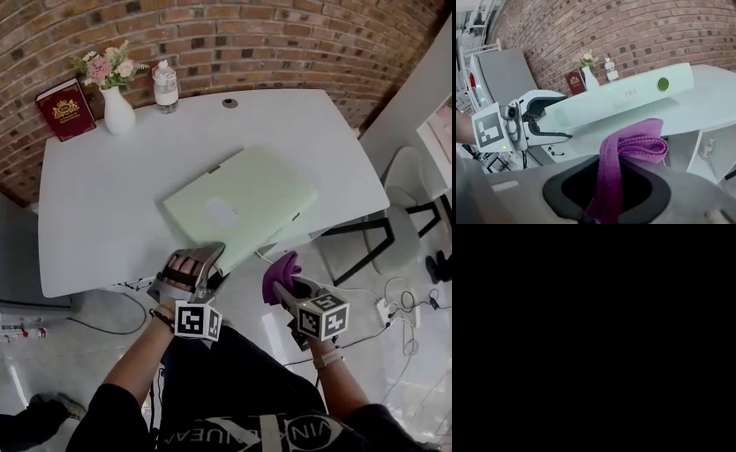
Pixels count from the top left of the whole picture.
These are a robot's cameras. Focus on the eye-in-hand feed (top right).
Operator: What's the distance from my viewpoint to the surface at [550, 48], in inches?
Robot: Estimated at 31.3 inches.
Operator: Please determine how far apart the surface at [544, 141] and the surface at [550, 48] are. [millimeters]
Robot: Close to 971 millimeters.
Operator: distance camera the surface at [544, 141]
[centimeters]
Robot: I'd say 18.0 centimeters.
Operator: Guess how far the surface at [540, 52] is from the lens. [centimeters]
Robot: About 85.3 centimeters.
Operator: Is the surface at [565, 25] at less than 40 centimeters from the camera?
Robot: No
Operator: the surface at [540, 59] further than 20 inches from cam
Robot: Yes
